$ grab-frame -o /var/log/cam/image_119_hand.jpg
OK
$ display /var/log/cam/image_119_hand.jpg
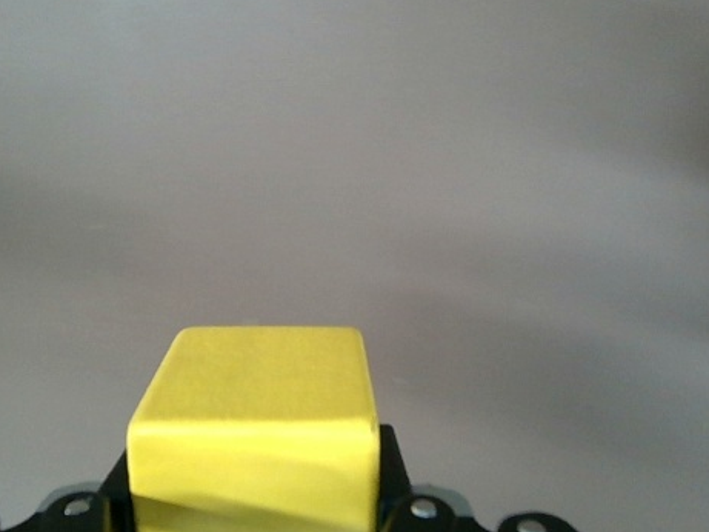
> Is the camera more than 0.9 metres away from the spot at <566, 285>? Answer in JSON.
{"answer": false}
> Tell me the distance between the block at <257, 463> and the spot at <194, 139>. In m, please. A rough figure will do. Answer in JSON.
{"answer_m": 0.32}
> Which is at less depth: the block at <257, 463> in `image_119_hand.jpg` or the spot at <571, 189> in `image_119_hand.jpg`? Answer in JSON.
{"answer": "block at <257, 463> in `image_119_hand.jpg`"}
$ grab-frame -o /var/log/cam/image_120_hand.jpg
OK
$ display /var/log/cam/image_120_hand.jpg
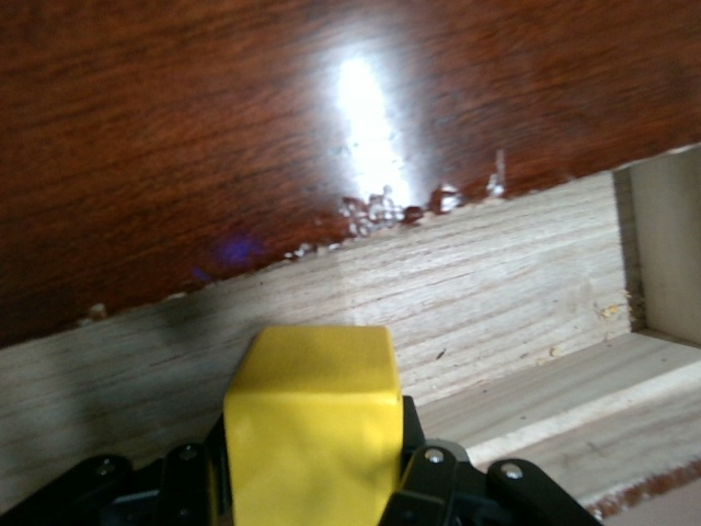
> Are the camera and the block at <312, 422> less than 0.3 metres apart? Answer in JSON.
{"answer": true}
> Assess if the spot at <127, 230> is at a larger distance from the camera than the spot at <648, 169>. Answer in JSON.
{"answer": false}
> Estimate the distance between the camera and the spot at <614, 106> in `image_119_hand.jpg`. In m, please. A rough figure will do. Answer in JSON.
{"answer_m": 0.38}
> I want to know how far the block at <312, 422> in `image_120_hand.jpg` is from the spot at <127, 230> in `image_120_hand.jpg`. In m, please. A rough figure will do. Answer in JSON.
{"answer_m": 0.07}
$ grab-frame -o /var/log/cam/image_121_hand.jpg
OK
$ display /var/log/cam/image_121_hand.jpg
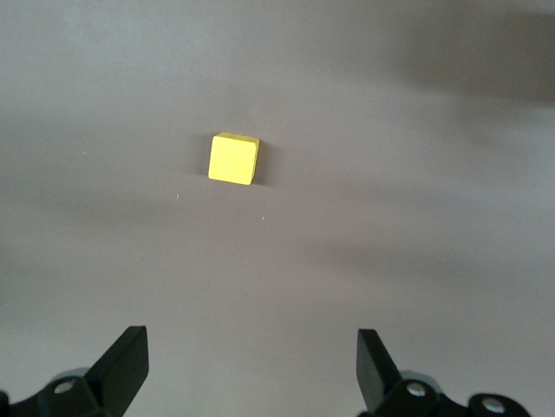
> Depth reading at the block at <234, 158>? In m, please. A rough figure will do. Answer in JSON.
{"answer_m": 0.40}
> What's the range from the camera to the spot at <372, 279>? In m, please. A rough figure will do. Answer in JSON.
{"answer_m": 0.50}
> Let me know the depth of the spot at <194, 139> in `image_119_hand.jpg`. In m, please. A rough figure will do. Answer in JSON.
{"answer_m": 0.40}
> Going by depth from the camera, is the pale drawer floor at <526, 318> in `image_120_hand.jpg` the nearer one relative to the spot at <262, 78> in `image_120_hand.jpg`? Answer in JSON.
{"answer": false}
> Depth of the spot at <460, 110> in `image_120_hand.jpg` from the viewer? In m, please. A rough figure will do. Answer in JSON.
{"answer_m": 0.09}
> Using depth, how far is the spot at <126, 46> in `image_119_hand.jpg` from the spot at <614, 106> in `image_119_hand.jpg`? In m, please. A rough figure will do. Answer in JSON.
{"answer_m": 0.32}
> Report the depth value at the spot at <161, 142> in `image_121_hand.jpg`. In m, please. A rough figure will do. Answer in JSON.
{"answer_m": 0.45}
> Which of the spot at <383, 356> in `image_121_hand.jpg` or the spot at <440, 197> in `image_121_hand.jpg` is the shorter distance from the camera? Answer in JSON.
{"answer": "spot at <383, 356> in `image_121_hand.jpg`"}
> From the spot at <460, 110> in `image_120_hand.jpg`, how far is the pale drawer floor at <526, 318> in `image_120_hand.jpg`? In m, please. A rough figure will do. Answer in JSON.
{"answer_m": 0.14}
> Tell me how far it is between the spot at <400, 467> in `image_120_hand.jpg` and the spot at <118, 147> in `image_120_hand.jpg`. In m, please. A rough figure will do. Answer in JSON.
{"answer_m": 0.11}
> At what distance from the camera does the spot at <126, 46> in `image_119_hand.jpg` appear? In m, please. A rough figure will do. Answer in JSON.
{"answer_m": 0.38}
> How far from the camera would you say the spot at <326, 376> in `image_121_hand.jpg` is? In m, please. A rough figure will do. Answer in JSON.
{"answer_m": 0.55}
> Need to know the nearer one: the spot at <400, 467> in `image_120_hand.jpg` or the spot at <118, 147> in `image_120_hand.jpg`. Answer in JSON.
{"answer": "spot at <118, 147> in `image_120_hand.jpg`"}
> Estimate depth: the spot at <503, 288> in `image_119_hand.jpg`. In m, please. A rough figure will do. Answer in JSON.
{"answer_m": 0.42}
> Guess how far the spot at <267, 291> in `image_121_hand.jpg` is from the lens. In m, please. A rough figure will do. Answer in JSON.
{"answer_m": 0.51}
